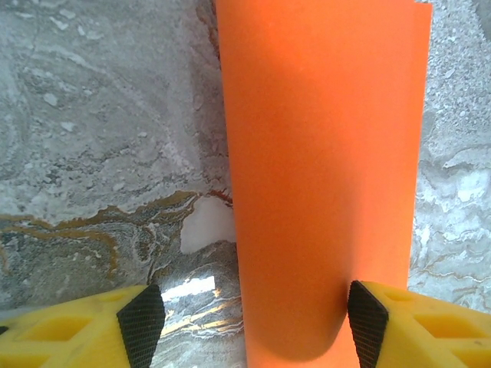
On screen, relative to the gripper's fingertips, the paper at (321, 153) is higher.
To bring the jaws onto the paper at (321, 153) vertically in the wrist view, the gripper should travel 42 mm up.
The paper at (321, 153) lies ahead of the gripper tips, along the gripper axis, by 13 mm.
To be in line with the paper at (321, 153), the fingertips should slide 19 mm right.
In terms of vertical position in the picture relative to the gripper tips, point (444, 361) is further down.
